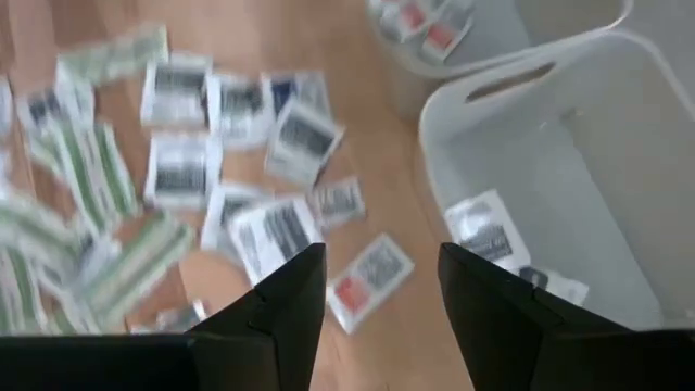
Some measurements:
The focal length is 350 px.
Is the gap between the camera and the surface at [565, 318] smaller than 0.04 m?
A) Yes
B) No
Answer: B) No
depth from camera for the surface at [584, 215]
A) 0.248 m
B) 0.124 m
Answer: A) 0.248 m
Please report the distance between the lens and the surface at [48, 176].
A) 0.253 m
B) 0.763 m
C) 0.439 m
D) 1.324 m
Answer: A) 0.253 m
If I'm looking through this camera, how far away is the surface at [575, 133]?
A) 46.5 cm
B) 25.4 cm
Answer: B) 25.4 cm
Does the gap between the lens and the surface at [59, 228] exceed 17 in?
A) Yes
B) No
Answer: B) No
